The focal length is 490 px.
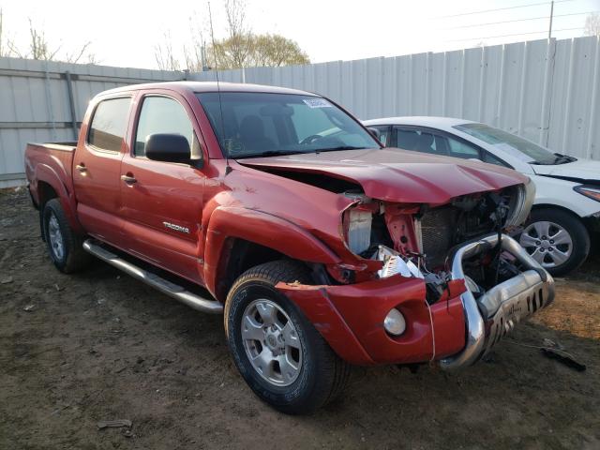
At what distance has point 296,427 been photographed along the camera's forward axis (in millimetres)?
2703

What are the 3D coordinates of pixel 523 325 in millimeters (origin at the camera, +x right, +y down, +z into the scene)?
(1806, 814, 3967)

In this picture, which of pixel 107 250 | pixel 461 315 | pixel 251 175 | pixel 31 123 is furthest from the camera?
pixel 31 123

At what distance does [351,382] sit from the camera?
311 centimetres

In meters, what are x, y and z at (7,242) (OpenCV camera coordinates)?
(-4.13, 0.24, 6.93)

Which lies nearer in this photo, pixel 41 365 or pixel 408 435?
pixel 408 435

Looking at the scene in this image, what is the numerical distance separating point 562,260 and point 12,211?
887 centimetres

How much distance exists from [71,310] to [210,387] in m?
2.04

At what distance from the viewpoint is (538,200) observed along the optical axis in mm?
5070

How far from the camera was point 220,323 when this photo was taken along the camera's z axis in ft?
13.6

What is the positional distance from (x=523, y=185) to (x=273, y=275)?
1.70 metres

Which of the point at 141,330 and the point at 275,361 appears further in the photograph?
the point at 141,330

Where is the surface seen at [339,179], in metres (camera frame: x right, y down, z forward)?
(0.22, -0.25, 2.67)

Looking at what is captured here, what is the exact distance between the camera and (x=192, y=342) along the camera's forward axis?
12.3ft

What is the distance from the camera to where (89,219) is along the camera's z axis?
4672mm

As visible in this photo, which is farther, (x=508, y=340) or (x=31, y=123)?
(x=31, y=123)

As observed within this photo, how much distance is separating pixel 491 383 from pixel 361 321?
1365 millimetres

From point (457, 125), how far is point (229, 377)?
4.02m

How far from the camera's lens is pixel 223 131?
11.0ft

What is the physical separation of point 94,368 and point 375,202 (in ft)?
7.55

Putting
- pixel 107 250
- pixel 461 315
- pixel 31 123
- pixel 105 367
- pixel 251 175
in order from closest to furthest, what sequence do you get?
pixel 461 315 < pixel 251 175 < pixel 105 367 < pixel 107 250 < pixel 31 123

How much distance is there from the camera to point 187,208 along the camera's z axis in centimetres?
333

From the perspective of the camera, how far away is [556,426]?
2.69m
